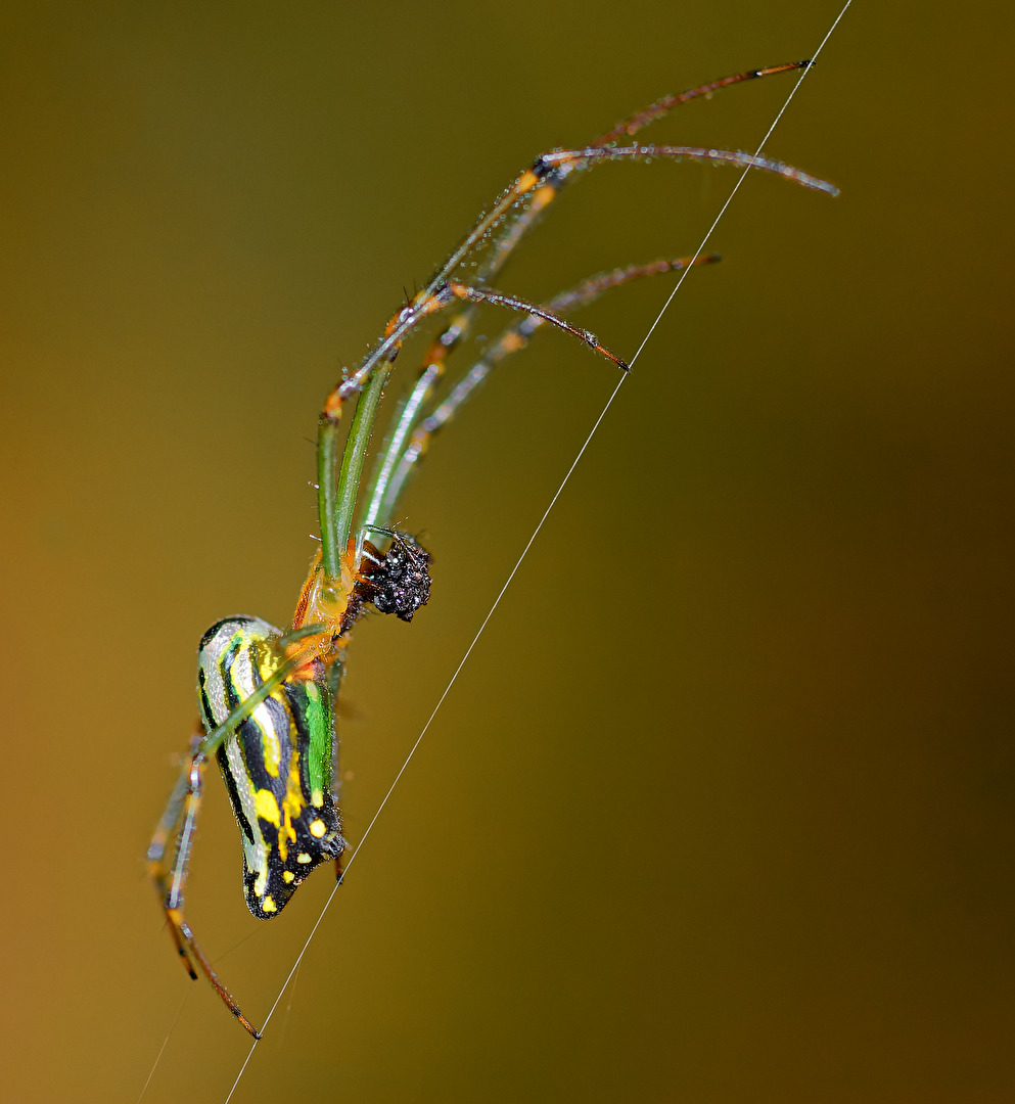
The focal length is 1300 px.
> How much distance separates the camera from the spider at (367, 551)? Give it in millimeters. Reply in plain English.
The depth is 35 millimeters.
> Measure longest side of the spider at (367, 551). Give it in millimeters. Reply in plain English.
I'd say 26 millimeters.
